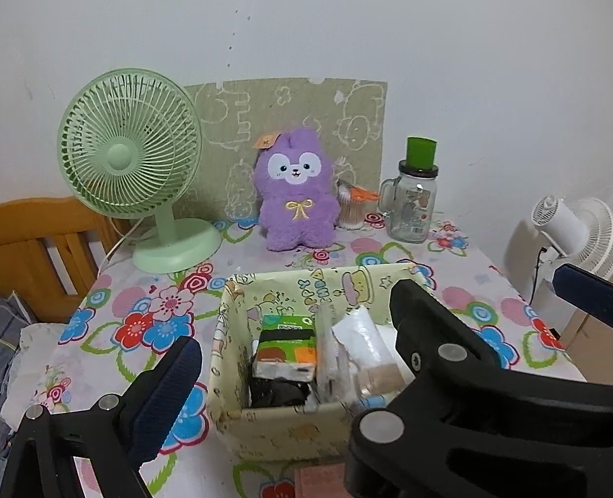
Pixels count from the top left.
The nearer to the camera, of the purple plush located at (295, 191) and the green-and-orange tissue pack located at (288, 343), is the green-and-orange tissue pack.
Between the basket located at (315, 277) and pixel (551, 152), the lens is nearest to the basket located at (315, 277).
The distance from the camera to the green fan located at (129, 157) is 32 centimetres.
